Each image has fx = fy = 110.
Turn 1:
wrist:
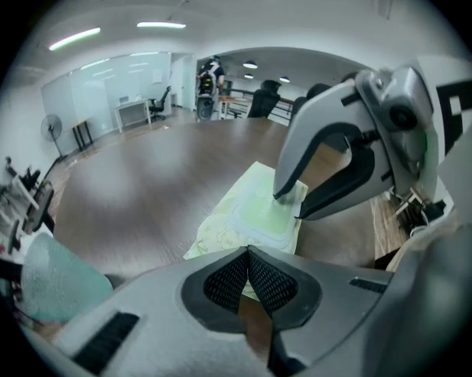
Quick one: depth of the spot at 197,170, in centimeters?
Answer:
That's 25.7 cm.
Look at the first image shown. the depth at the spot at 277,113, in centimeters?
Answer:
Roughly 293.9 cm from the viewpoint.
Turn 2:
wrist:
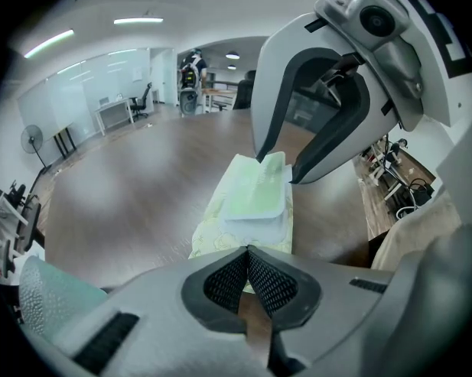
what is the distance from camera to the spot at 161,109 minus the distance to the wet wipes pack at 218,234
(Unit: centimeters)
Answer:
by 332.2 cm
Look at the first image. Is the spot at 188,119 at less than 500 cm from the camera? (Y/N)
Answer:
Y
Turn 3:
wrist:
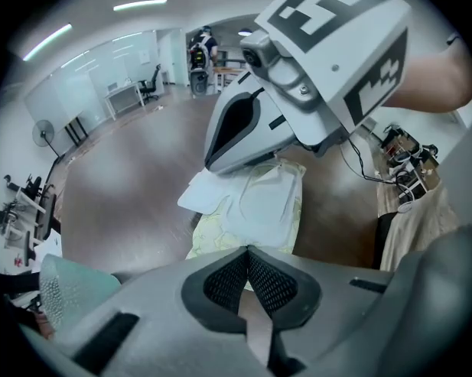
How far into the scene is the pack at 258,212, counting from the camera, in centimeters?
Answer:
It's 10.8 cm away.
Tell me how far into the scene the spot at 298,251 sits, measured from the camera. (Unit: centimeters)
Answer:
Around 14.2 cm.
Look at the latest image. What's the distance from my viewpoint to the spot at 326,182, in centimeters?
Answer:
It's about 21.5 cm away.
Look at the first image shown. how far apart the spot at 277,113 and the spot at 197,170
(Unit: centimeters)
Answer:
About 369.7 cm apart.
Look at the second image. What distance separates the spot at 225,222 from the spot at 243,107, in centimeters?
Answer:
About 174.1 cm, straight-line.
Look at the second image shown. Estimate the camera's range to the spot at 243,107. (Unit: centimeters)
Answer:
I'd estimate 141.3 cm.
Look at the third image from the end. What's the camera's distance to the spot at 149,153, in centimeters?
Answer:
29.5 cm, roughly.
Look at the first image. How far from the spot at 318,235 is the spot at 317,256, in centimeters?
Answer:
I get 4.0 cm.
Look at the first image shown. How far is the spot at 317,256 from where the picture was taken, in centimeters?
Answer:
Roughly 14.3 cm.
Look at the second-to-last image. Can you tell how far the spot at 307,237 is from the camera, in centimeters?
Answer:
It's 16.3 cm away.
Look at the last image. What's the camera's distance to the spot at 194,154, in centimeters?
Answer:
Roughly 23.3 cm from the viewpoint.
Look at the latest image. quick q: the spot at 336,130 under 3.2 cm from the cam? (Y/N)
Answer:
N
